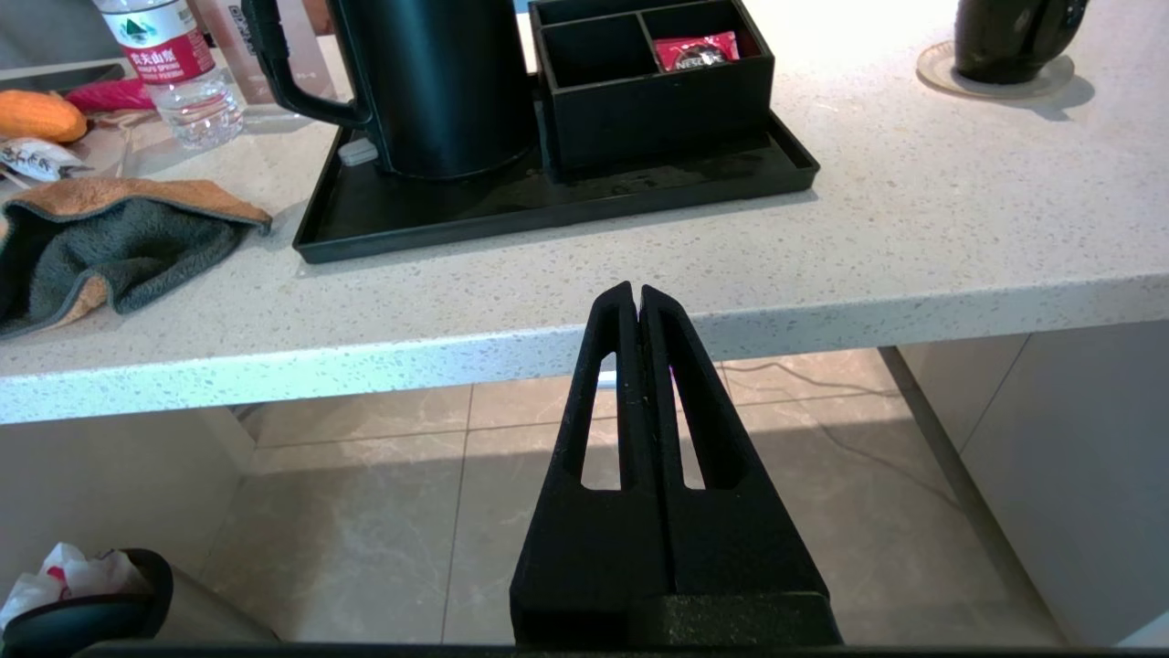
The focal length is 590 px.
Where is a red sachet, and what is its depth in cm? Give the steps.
Location: (712, 44)
Endpoints: (658, 55), (736, 46)
Span in the image = sqrt((736 - 658)^2 + (55 - 46)^2) = 79 px
True span ≈ 6.2 cm
Depth = focal length * true span / span in the image = 590 * 6.2 / 79 = 46.3 cm
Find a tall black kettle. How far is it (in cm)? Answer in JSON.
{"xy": [432, 51], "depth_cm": 39.9}
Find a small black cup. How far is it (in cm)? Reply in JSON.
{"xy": [1012, 33], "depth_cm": 46.4}
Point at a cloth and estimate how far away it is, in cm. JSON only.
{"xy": [107, 238], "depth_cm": 38.9}
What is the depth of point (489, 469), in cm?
130.2
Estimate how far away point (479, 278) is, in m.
0.373
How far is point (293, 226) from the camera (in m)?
0.435
